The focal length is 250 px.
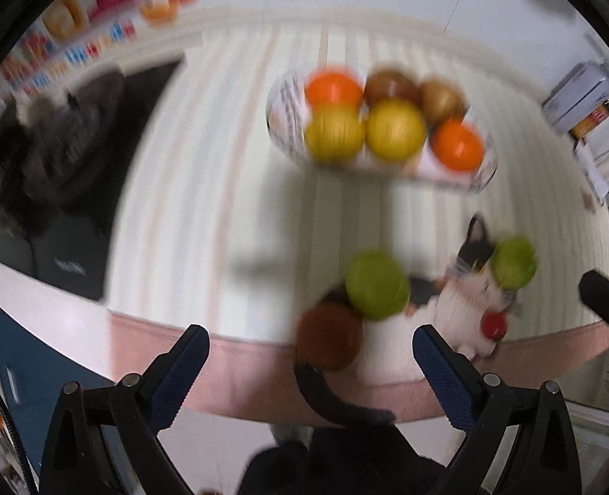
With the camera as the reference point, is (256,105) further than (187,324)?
Yes

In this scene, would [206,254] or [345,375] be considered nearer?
[345,375]

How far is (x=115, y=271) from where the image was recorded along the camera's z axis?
22.8 cm

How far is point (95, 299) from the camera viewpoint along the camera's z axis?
217 millimetres

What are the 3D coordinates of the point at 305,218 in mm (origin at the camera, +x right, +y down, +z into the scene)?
(1, -28, 240)

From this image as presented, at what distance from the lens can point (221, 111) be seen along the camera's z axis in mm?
266

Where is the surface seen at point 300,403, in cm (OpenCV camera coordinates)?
(-0.4, 14.8, 20.5)

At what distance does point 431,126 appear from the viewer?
233 millimetres

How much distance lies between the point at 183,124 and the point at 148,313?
0.751 feet

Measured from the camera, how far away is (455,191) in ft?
0.812

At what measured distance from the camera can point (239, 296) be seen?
225mm

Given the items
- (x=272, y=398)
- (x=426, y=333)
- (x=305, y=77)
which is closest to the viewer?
(x=426, y=333)

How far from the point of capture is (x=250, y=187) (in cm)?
24.6

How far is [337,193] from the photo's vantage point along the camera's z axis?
245 mm

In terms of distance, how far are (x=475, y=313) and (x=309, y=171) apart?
0.236 m

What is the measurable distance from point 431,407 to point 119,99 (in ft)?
1.991

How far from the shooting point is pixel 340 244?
235 mm

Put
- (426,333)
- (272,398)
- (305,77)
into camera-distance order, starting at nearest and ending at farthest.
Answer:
(426,333)
(272,398)
(305,77)

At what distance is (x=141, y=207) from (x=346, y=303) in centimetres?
24.6

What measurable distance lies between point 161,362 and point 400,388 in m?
0.222

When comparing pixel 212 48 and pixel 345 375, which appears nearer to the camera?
pixel 345 375

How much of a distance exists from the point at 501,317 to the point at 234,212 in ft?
1.003

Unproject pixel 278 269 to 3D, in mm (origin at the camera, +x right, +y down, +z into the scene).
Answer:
(-24, 20, 230)
